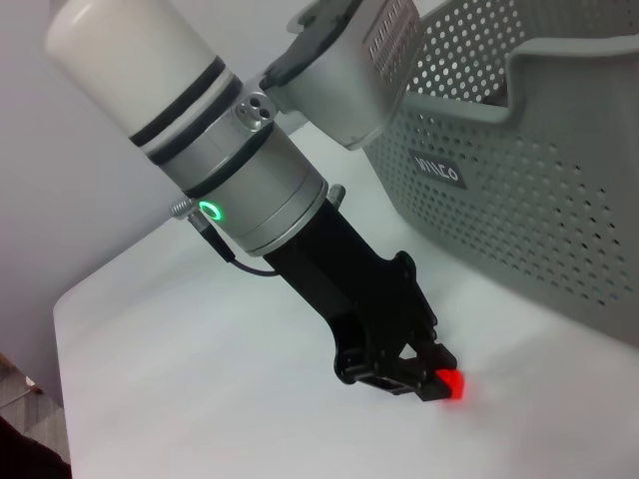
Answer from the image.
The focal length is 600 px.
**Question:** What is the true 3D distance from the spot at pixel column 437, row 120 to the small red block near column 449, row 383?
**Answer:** It comes to 15.8 cm.

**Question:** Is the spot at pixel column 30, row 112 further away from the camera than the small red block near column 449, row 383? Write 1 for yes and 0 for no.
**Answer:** 1

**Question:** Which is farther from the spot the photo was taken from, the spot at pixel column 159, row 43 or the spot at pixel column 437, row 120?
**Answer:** The more distant is the spot at pixel column 437, row 120.

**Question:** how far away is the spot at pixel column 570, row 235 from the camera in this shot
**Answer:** The depth is 31.2 cm.

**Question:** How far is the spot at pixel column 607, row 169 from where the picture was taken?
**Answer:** 25.8 cm or so.

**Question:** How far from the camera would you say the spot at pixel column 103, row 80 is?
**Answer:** That's 25.5 cm.

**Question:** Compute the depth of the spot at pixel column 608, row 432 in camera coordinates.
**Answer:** Its depth is about 31.5 cm.

